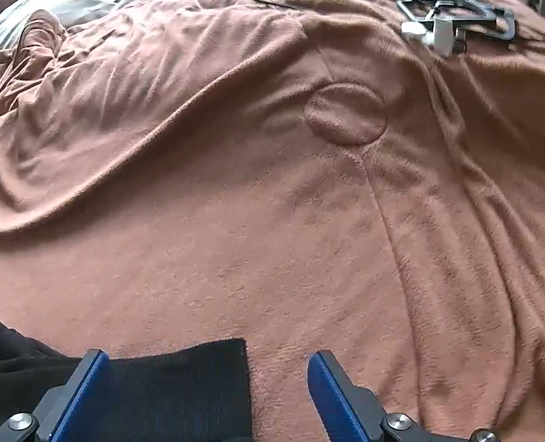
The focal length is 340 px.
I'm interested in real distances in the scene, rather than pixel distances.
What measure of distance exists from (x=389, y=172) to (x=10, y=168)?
0.381m

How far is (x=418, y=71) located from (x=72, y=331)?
0.329 m

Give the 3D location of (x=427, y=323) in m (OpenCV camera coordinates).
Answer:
(0.087, 0.053, 0.169)

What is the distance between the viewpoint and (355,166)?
22.7cm

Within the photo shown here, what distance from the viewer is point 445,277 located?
0.587 ft

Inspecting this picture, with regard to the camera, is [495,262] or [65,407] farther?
[495,262]

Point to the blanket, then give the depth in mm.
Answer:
[321, 227], 213 mm

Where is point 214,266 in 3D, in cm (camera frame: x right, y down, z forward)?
(-3.7, 2.9, 21.5)

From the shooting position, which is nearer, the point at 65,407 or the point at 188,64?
the point at 65,407

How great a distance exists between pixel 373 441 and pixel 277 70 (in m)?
0.269

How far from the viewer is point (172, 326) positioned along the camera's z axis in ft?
0.660

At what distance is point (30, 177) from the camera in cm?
29.2

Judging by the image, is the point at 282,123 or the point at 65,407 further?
the point at 282,123

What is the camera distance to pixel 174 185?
0.250 metres

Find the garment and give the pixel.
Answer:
(159, 405)

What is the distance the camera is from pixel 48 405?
62 millimetres

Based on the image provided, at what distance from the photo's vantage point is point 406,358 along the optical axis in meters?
0.162

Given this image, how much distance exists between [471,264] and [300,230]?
0.110 m

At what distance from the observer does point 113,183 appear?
0.262 m
